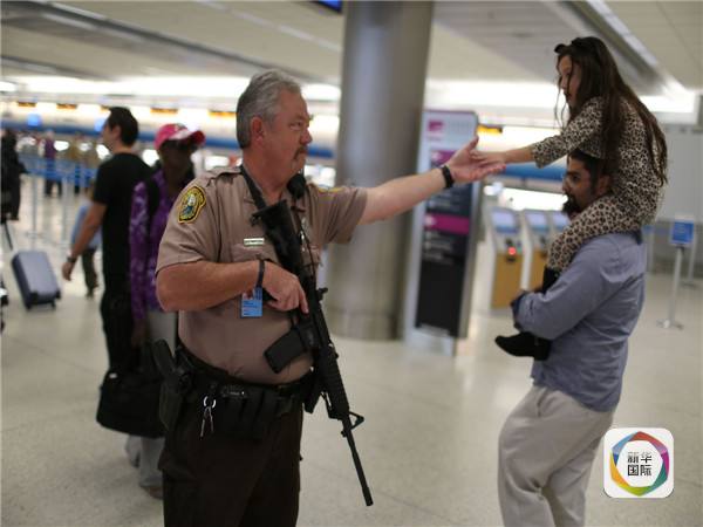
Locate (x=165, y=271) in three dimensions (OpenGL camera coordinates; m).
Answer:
(-0.45, -0.02, -1.61)

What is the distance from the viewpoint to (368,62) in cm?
585

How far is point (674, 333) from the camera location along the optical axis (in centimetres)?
746

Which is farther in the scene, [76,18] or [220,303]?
[76,18]

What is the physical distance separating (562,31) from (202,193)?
27.7 ft

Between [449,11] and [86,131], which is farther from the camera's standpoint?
[86,131]

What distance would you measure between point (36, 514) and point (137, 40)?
38.2ft

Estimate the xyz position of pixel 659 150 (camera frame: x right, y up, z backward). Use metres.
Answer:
(0.91, 0.34, -1.95)

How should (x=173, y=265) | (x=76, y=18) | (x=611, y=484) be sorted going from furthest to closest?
1. (x=76, y=18)
2. (x=611, y=484)
3. (x=173, y=265)

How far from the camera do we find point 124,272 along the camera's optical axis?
332 centimetres

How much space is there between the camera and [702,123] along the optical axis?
12.2m

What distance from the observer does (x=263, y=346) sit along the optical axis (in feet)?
5.45

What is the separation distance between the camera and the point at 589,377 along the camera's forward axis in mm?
2018

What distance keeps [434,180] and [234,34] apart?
1039 centimetres

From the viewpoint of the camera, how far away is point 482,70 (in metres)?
14.0

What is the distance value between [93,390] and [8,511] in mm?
1502

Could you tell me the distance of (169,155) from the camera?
2.89 m

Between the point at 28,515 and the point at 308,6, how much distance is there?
20.8 ft

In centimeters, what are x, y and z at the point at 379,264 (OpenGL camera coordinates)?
(25, -1, -607)

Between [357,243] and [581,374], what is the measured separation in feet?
13.4

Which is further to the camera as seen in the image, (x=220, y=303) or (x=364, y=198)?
(x=364, y=198)

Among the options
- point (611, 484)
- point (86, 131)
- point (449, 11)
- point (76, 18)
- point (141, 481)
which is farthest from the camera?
point (86, 131)

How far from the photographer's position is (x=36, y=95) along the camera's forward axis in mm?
29516
